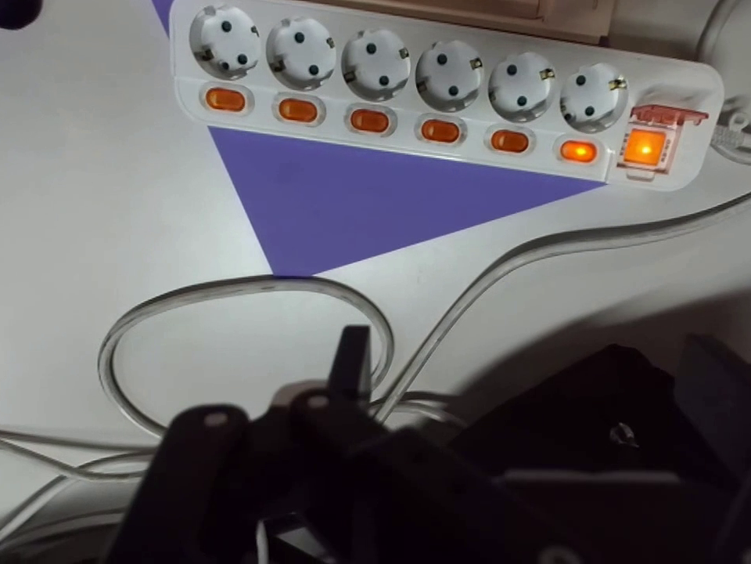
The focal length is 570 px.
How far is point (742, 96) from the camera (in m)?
0.378
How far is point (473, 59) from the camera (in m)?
0.339
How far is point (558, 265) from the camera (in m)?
0.422
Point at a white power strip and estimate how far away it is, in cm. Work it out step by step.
Location: (310, 71)
Endpoints: (171, 51), (713, 130)
Span in the image = sqrt((713 - 171)^2 + (130 - 51)^2) = 548 px
Real span: about 32.1 cm
Depth = focal length * real span / span in the image = 570 * 32.1 / 548 = 33.4 cm
